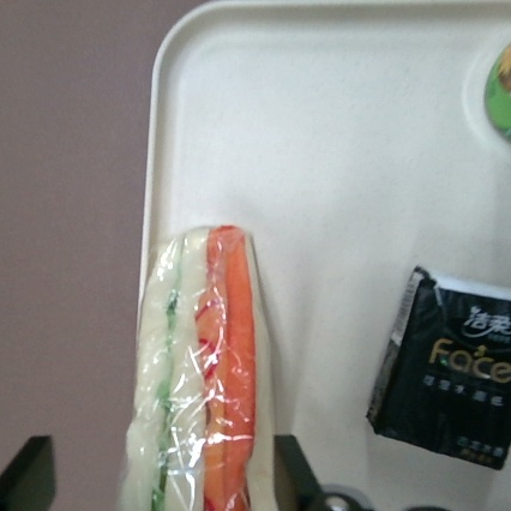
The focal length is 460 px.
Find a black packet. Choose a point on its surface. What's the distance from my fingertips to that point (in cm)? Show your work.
Where the fingertips would meet: pixel (166, 447), depth ≈ 15.5 cm
Black packet: pixel (467, 344), depth ≈ 18.3 cm
Ahead = object depth - fingertip depth = 18.3 - 15.5 = 2.8 cm
Right of the fingertips ≈ 11.8 cm
Down from the fingertips ≈ -3.1 cm
Distance = sqrt(ahead^2 + right^2 + down^2) = sqrt(2.8^2 + 11.8^2 + (-3.1)^2) = 12.5 cm
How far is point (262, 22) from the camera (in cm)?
21.3
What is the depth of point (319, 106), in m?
0.212
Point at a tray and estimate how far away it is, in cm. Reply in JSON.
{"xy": [319, 126], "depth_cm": 21.3}
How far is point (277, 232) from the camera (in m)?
0.221
